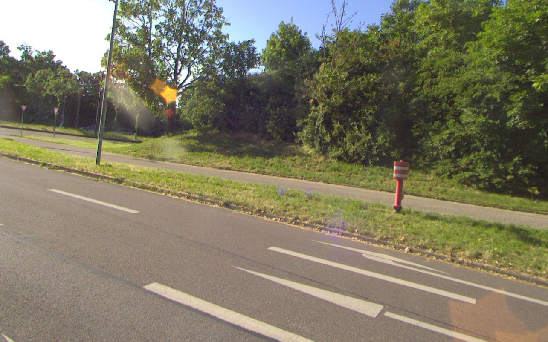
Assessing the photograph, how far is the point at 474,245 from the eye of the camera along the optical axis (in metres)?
8.62

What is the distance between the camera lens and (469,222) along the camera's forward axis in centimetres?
1062

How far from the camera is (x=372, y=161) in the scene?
19.0 metres

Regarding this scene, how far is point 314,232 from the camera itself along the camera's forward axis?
9294mm

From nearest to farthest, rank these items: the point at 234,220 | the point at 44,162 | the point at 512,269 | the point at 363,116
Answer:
the point at 512,269 < the point at 234,220 < the point at 44,162 < the point at 363,116

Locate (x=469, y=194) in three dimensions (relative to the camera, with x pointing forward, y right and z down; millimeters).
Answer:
(15841, 6821, 779)

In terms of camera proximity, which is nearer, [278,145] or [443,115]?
[443,115]

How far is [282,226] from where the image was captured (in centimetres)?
937

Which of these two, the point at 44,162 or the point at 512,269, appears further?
the point at 44,162

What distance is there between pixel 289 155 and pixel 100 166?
940 centimetres

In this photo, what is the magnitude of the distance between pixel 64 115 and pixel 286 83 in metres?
61.9

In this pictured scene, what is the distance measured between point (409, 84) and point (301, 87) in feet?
19.3

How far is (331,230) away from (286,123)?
13.9 metres

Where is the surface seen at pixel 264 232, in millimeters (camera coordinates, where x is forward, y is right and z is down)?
(8430, -216, 1165)

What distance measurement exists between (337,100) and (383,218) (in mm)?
11528

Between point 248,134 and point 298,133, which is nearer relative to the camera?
point 298,133

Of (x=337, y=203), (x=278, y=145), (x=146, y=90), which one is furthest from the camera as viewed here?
(x=146, y=90)

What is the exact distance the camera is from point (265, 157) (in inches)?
827

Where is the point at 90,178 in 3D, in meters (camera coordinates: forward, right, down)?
(13.29, -6.05, 0.26)

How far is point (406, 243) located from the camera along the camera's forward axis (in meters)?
8.76

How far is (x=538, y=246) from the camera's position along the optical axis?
8.99 m

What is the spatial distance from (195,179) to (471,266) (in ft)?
27.9

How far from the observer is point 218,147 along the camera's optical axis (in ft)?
76.9
